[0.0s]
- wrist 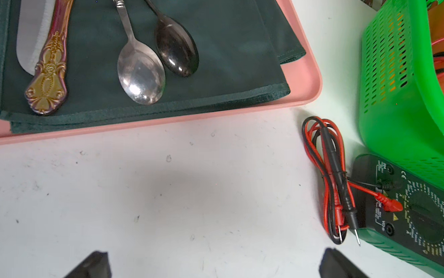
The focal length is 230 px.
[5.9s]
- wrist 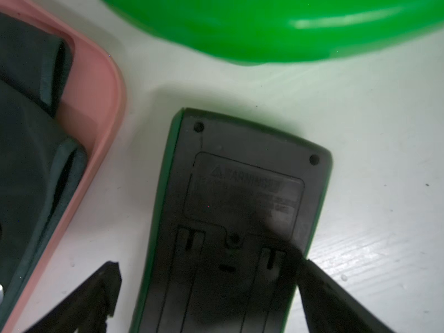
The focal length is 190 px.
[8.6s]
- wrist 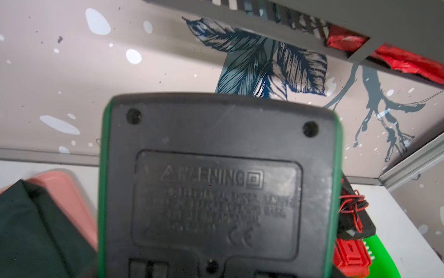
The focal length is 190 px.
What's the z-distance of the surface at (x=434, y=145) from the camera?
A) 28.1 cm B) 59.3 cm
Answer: B) 59.3 cm
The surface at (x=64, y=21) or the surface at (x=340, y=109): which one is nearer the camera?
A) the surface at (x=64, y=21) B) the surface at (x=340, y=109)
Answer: A) the surface at (x=64, y=21)
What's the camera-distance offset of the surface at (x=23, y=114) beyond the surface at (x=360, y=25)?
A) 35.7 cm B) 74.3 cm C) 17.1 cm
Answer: C) 17.1 cm
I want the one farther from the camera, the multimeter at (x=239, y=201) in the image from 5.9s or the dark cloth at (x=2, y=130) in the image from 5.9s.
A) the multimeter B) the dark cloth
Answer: B) the dark cloth
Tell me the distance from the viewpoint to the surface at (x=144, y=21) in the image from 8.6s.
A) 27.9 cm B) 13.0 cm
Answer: A) 27.9 cm
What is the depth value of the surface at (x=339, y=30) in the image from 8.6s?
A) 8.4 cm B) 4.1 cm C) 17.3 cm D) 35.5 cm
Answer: C) 17.3 cm
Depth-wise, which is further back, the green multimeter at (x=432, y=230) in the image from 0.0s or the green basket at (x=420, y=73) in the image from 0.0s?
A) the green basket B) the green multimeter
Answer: B) the green multimeter
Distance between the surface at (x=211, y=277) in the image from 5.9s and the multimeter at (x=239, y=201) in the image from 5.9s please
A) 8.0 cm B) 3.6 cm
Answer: B) 3.6 cm
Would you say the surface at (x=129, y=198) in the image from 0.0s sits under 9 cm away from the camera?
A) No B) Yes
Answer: A) No
